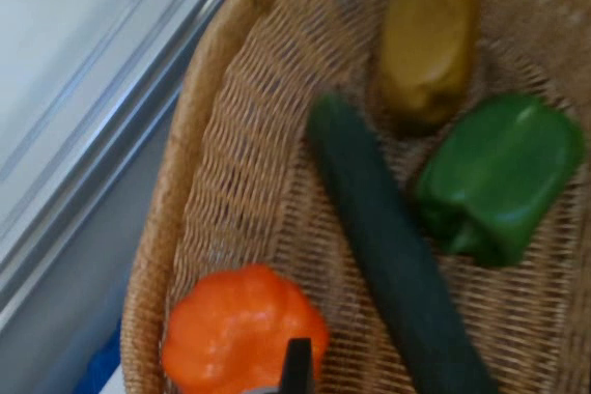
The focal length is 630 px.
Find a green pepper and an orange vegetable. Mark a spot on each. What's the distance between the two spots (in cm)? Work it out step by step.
Green pepper: at (503, 175), depth: about 29.8 cm
Orange vegetable: at (233, 335), depth: about 29.4 cm
Gap in the image plane: about 14.8 cm
Depth gap = 29.8 - 29.4 = 0.4 cm
Straight-line distance = sqrt(gap in the image plane^2 + depth gap^2) = sqrt(14.8^2 + 0.4^2) = 14.8 cm
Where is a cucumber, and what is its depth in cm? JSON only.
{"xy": [399, 279], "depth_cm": 30.4}
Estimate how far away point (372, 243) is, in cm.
31.5
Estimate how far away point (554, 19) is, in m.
0.363
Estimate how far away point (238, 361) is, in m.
0.297
